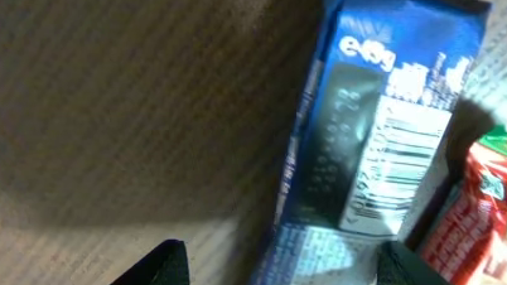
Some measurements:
### Measuring how far the red packet at (505, 244) is from the blue snack packet at (377, 130), with the tape's end hooked on the red packet at (505, 244), which way does the tape run across the photo: left or right?
left

### Which side edge of the image is the blue snack packet at (377, 130) not nearer to than the red packet at (505, 244), right or left?
right

